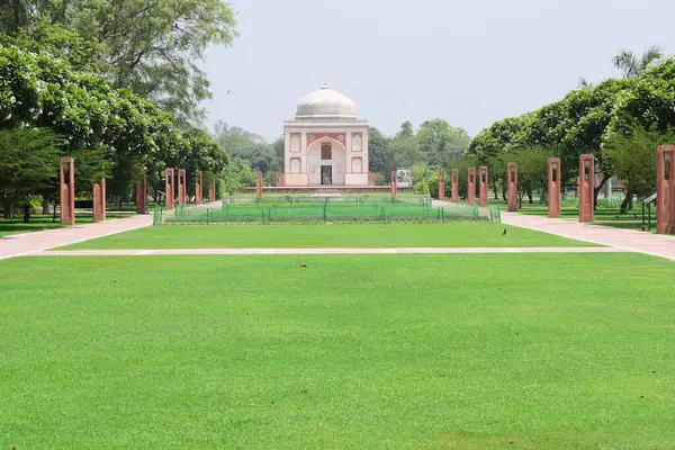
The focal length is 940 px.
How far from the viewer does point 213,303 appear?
1181 cm

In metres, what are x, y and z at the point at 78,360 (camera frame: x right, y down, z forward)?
(-2.23, 1.17, 8.11)

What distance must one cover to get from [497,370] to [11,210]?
1416 inches

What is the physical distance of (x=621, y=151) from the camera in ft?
102

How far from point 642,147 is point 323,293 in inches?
799

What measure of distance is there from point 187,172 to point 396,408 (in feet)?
197

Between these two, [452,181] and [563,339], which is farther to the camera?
[452,181]

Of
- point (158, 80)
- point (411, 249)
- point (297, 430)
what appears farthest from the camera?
point (158, 80)

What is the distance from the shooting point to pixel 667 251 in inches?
772

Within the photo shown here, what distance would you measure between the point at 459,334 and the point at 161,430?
13.5 feet

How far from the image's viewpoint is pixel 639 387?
6.98m

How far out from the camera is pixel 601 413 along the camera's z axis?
6273mm

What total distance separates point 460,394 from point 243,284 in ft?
24.8

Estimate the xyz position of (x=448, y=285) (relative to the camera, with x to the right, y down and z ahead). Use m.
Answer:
(1.61, 0.88, 13.71)

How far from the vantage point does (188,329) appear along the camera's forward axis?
32.0 feet

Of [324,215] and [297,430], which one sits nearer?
[297,430]

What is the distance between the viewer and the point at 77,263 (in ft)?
58.0

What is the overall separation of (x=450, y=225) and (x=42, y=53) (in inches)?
611

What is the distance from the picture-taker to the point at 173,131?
50.8 m

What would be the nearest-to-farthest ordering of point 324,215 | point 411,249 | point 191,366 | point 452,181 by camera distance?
1. point 191,366
2. point 411,249
3. point 324,215
4. point 452,181

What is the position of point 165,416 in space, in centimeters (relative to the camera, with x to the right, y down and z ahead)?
(-114, 127, 625)

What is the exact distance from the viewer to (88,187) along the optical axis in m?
39.6

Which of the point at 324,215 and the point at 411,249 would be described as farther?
the point at 324,215
